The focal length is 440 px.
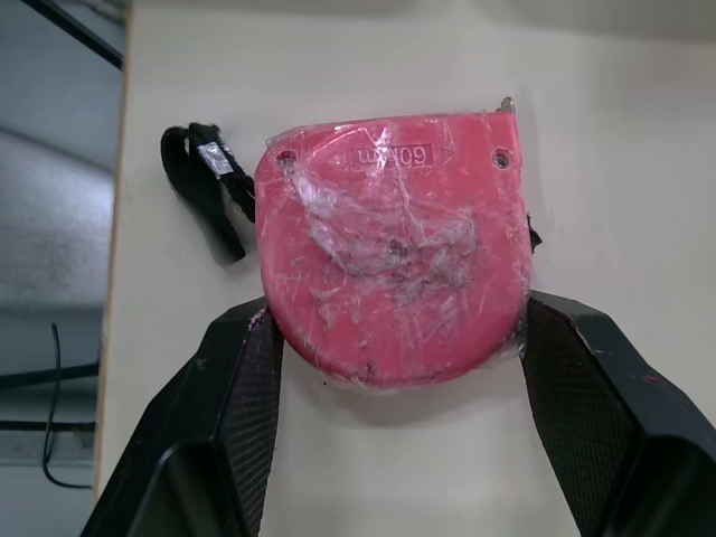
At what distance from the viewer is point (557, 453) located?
0.081m

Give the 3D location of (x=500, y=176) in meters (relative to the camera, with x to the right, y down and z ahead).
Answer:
(0.030, -0.019, 0.091)

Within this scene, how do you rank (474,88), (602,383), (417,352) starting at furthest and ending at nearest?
(474,88), (417,352), (602,383)

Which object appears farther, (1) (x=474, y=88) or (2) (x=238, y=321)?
(1) (x=474, y=88)

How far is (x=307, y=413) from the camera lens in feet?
0.314

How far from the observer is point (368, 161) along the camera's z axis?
0.090 metres

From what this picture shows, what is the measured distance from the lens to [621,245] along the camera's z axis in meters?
0.102

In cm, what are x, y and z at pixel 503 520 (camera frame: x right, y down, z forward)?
(3.1, 5.4, 9.3)

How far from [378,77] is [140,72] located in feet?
0.186

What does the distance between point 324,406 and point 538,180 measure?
0.233 feet

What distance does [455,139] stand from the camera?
3.65 inches

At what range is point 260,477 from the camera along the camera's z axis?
0.251 feet

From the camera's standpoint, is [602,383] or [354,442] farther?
[354,442]

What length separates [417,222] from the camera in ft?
0.287

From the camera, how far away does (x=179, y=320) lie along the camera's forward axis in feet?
0.325

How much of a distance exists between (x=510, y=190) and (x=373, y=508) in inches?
2.93

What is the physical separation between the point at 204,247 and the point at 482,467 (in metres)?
0.079

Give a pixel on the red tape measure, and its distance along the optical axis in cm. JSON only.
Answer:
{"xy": [392, 262], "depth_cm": 8.6}
